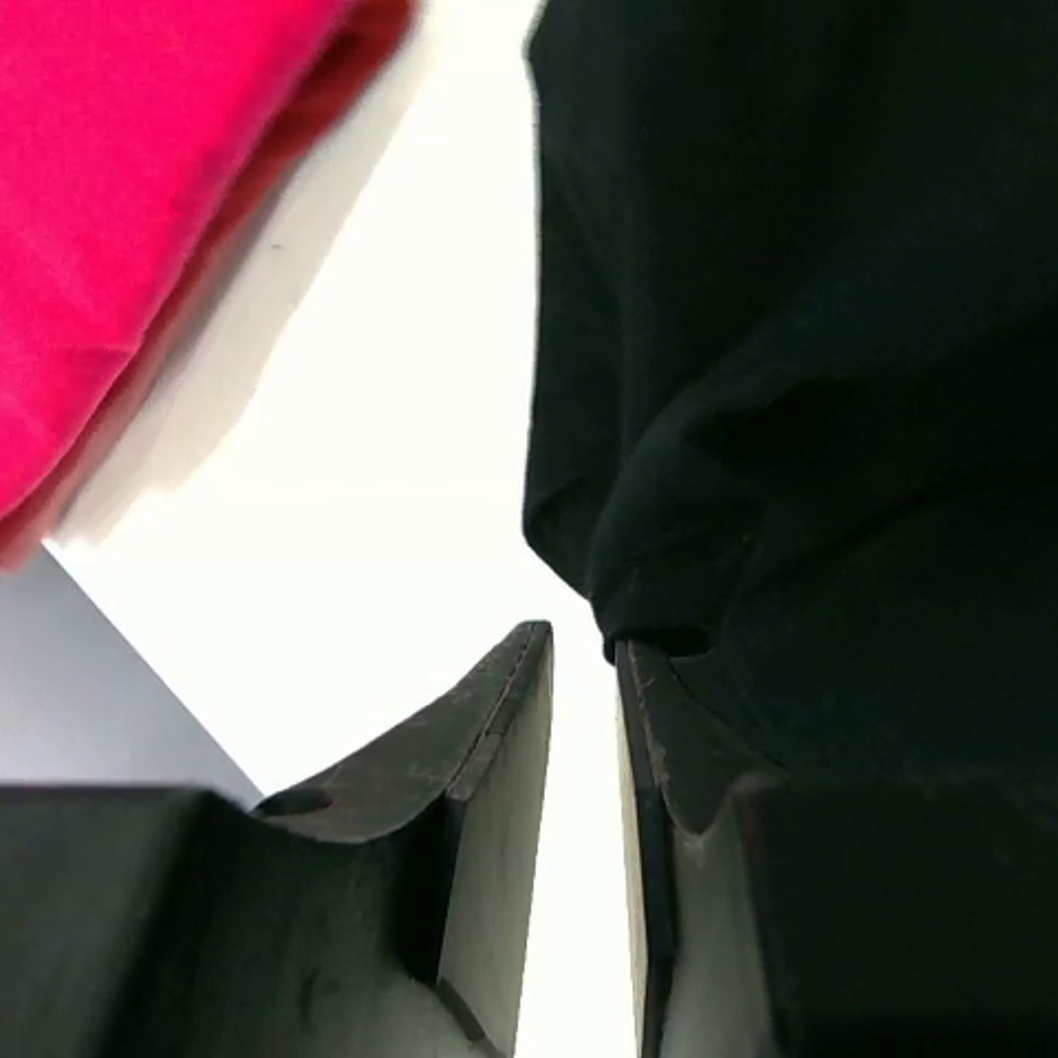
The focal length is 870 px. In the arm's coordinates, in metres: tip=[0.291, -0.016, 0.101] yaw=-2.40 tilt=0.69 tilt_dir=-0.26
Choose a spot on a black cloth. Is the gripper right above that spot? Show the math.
Black cloth: at (929, 419)
Where the gripper would land: (705, 535)
Gap right in the picture ≈ 0.046 m
Gap up in the picture ≈ 0.030 m
Picture right, in the arm's axes = (cos(yaw), sin(yaw)) = (cos(-2.40), sin(-2.40)) = (-0.737, -0.675)
Picture up, in the arm's axes = (-sin(yaw), cos(yaw)) = (0.675, -0.737)
Move = gap right * picture right + gap up * picture up = 0.046 * (-0.737, -0.675) + 0.030 * (0.675, -0.737) = (-0.014, -0.053) m
New position = tip + move = (0.291, -0.016) + (-0.014, -0.053) = (0.277, -0.069) m
Length of the move = sqrt((-0.014)^2 + (-0.053)^2) = 0.055 m
Lined up (within 0.02 m)? 0.055 >= 0.02, so no
